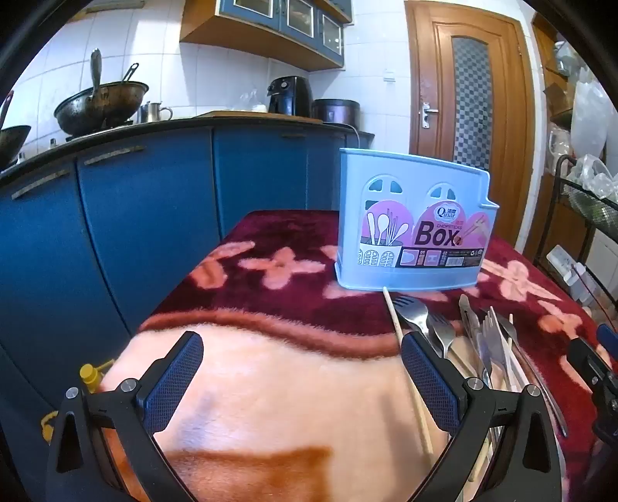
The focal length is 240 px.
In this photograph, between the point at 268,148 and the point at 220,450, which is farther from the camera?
the point at 268,148

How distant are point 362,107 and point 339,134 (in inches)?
21.55

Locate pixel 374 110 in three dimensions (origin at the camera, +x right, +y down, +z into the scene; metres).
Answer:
(0.481, -1.060, 1.342)

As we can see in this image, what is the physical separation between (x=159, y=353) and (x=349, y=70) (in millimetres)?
1896

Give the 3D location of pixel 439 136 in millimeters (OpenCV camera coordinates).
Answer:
(848, -805, 1162)

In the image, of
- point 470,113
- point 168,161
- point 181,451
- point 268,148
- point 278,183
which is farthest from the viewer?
point 470,113

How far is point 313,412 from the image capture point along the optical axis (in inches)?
4.66

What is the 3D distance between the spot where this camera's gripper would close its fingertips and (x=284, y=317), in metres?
0.067

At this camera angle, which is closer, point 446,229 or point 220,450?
point 220,450

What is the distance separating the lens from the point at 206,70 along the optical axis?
0.838 meters

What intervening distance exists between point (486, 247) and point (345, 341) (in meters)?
0.214

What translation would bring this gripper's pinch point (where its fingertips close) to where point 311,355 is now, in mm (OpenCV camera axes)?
(5, 29, 28)

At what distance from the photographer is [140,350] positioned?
0.148 metres

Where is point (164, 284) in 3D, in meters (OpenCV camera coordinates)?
(-0.389, 0.056, 0.583)

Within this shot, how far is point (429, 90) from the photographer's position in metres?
1.044

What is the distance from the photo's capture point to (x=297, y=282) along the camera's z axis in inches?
10.16

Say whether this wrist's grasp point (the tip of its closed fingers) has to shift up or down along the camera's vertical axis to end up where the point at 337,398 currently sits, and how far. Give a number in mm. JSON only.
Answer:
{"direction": "down", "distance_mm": 46}

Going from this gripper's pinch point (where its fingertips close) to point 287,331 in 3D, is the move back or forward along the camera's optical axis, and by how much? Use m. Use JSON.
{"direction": "forward", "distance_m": 0.048}

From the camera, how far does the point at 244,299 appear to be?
0.219m

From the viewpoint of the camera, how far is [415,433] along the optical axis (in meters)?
0.100

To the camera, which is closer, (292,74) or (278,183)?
(278,183)

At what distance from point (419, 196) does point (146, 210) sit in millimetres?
569

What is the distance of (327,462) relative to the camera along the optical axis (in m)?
0.090

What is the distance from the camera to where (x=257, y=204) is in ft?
2.639

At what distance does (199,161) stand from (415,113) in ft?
4.451

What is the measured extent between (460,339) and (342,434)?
0.127 m

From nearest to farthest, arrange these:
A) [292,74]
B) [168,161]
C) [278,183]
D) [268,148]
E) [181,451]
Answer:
[181,451]
[168,161]
[268,148]
[278,183]
[292,74]
